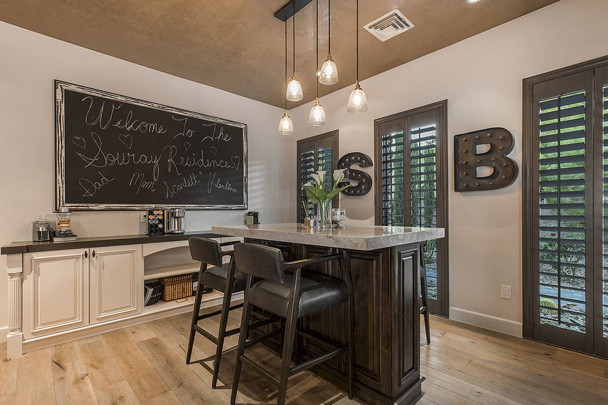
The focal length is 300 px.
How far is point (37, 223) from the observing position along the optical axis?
2.68 metres

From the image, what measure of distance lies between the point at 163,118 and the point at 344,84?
2320 mm

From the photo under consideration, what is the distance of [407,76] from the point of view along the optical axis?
3410 millimetres

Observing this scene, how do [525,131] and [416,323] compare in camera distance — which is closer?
[416,323]

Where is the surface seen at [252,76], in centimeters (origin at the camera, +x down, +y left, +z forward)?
(-157, 64, 371)

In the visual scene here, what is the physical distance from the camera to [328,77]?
223cm

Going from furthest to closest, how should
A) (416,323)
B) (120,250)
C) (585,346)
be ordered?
1. (120,250)
2. (585,346)
3. (416,323)

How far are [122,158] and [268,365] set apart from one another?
2.60m

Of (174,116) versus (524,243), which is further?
(174,116)

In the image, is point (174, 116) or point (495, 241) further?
point (174, 116)

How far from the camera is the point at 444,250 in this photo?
306 centimetres

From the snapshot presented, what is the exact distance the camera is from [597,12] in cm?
225

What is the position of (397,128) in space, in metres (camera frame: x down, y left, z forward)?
(-0.86, -1.08, 3.47)

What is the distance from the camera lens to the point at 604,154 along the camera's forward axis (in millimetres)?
2182

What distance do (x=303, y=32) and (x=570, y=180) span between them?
8.34 ft

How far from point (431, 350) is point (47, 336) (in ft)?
10.2

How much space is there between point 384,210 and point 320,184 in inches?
62.0

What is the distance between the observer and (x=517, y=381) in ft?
6.36

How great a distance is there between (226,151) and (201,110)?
0.61 metres

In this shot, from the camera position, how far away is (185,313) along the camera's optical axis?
3.28 metres

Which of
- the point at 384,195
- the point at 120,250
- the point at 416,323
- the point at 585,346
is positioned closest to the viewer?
the point at 416,323

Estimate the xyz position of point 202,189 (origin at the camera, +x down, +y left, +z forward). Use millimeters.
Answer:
(-168, 1304, 3867)

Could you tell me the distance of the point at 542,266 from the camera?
2.45 metres
